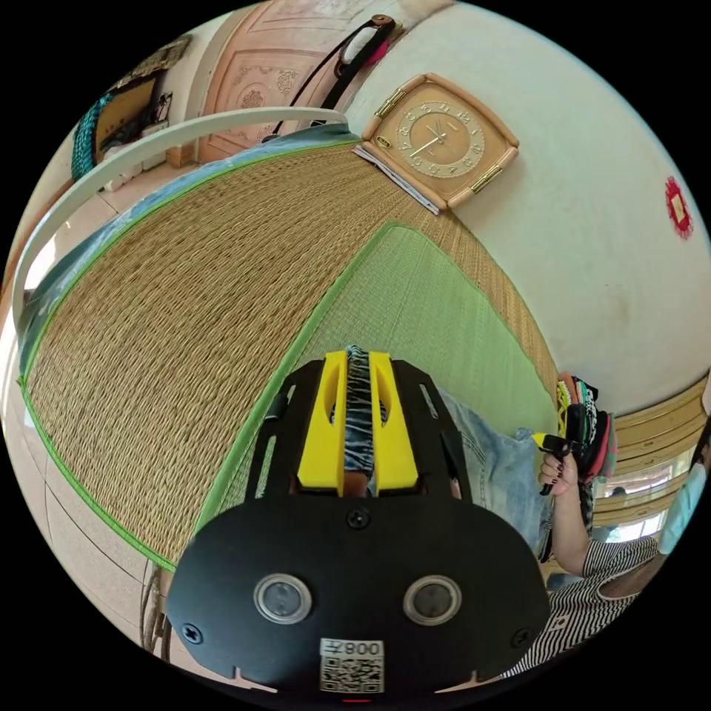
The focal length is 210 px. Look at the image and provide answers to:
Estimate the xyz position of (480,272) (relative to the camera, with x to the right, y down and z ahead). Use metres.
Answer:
(0.387, -0.291, 0.566)

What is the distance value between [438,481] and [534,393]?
2.647 ft

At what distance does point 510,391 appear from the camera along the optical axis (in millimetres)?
488

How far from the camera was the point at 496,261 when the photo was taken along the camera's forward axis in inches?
27.33

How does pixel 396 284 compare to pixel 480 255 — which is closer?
pixel 396 284

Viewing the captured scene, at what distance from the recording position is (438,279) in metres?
0.42

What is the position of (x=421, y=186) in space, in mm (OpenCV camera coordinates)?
(191, -552, 494)

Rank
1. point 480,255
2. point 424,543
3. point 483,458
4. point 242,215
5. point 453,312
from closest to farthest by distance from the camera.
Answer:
point 424,543 → point 242,215 → point 483,458 → point 453,312 → point 480,255

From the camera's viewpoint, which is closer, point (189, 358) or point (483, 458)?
point (189, 358)

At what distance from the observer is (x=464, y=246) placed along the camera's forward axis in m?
0.56

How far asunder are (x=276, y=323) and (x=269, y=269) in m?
0.08

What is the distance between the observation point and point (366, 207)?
376mm

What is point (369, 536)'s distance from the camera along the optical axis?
43 millimetres

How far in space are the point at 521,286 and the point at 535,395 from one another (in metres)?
0.48

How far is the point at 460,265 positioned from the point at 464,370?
0.32 metres

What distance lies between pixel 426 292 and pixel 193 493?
465 mm

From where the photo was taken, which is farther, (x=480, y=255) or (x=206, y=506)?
(x=480, y=255)

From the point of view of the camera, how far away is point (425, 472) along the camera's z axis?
0.06m

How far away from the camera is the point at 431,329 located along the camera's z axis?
36.7cm

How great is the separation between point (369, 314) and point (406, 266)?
16.3cm

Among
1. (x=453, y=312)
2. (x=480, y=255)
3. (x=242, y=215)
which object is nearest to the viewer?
(x=242, y=215)

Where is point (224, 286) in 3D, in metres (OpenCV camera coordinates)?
(-0.157, -0.089, 0.202)

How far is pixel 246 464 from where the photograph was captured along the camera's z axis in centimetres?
16.4
